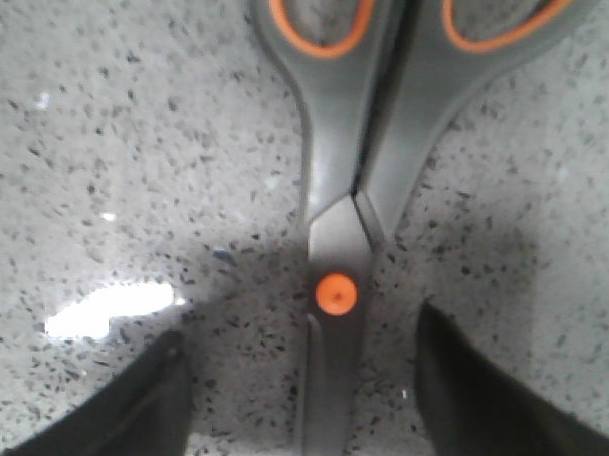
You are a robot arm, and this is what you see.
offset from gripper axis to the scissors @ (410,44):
right: 0.022m, up: 0.070m
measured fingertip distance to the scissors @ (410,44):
0.076m
